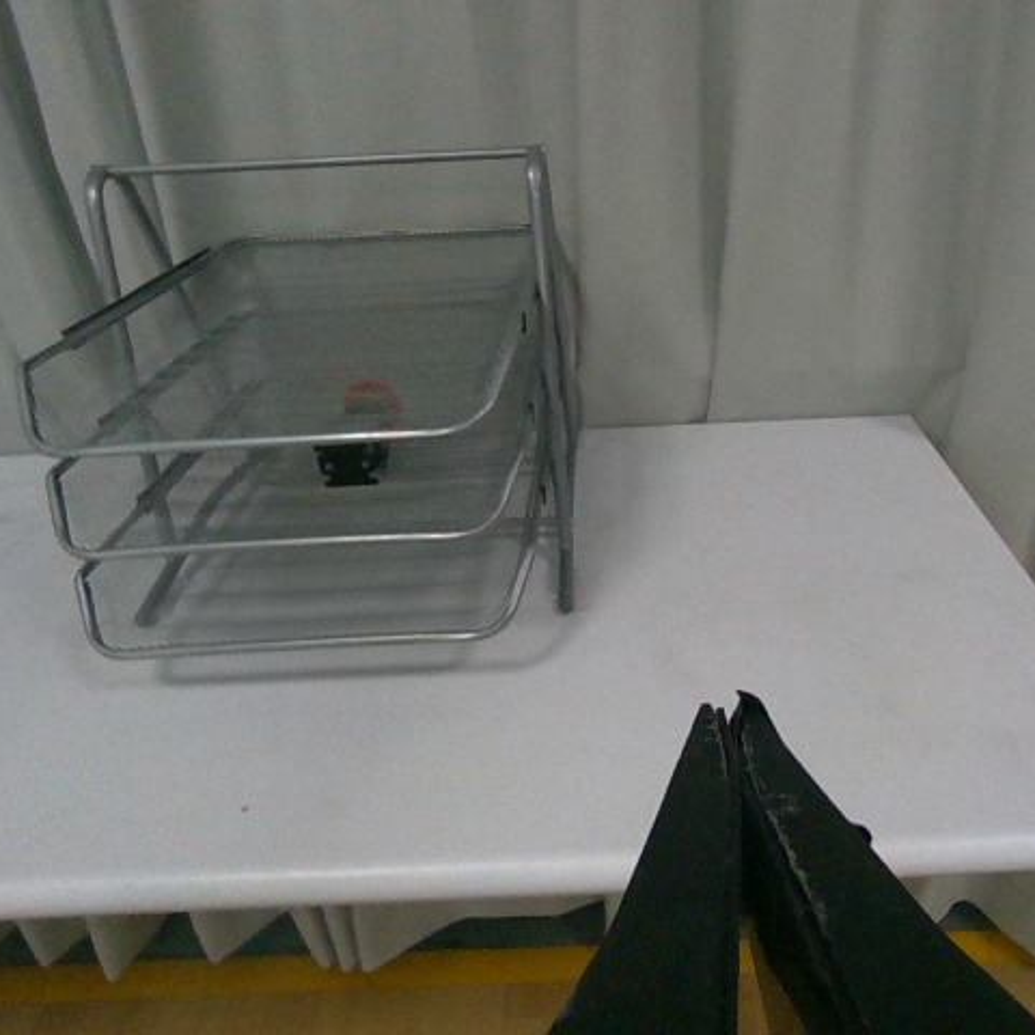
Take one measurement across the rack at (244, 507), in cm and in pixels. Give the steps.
Physical size ≈ 39.0 cm
Edges: (25, 416), (577, 391)
Size in pixels = √((577 - 25)² + (416 - 391)²) = 553 px
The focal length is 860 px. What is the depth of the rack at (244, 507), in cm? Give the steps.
Distance = focal length × physical size / size in pixels = 860 × 39.0 / 553 = 60.7 cm
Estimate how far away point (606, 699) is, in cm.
49.8
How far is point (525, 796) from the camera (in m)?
0.437
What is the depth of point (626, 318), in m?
0.725
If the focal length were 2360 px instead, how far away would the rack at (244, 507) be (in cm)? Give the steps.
Distance = focal length × physical size / size in pixels = 2360 × 39.0 / 553 = 166.4 cm
